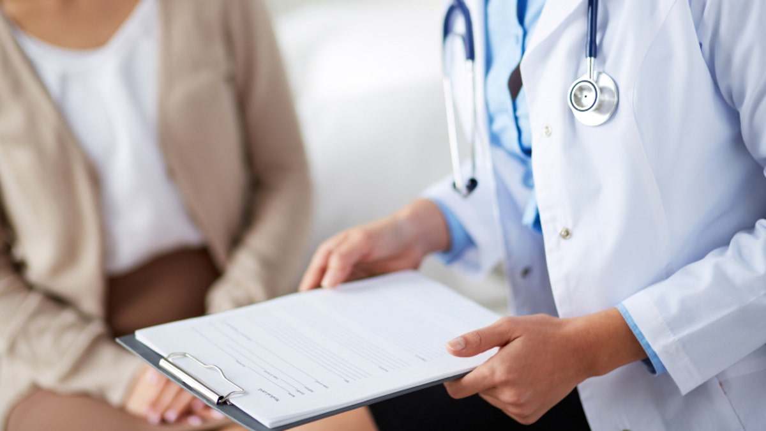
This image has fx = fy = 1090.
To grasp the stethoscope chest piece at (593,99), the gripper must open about 4 centimeters.
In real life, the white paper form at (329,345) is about 30 centimeters long.
